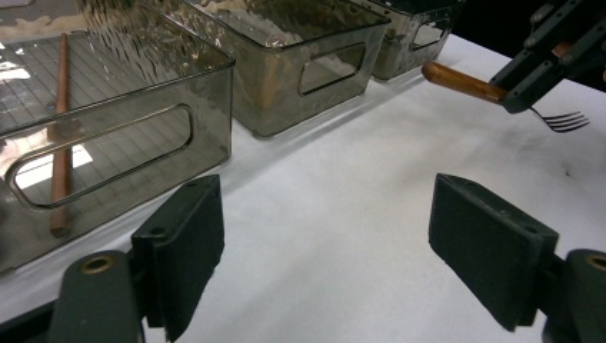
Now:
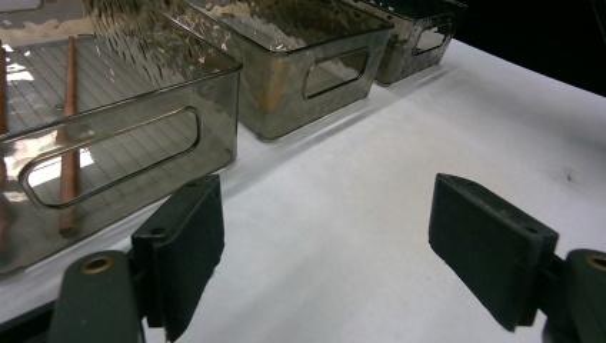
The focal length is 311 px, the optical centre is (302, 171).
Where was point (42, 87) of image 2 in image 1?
[34, 85]
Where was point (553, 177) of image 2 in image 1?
[551, 173]
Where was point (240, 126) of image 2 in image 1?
[235, 123]
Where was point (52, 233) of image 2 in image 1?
[43, 233]
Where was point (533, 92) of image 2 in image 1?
hidden
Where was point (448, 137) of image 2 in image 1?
[445, 134]
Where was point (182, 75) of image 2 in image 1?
[176, 71]
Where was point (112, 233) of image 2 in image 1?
[105, 232]
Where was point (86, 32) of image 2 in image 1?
[79, 28]
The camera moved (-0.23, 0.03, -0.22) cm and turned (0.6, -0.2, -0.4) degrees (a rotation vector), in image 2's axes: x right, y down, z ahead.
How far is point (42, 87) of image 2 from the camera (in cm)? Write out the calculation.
Same point in image 1: (34, 85)
Lens distortion: small
Corrected for the turn = (34, 85) rotated by (-0.6, 0.2, 0.4) degrees = (37, 87)
Shift in x = 37 - 42 = -5 px, too small to triangulate
Depth ≈ 25.9 cm
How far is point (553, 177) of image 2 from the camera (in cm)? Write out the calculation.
Same point in image 1: (551, 173)
Lens distortion: small
Corrected for the turn = (551, 173) rotated by (-0.6, 0.2, 0.4) degrees = (553, 178)
Shift in y = 178 - 177 = 1 px, too small to triangulate
Depth ≈ 28.8 cm
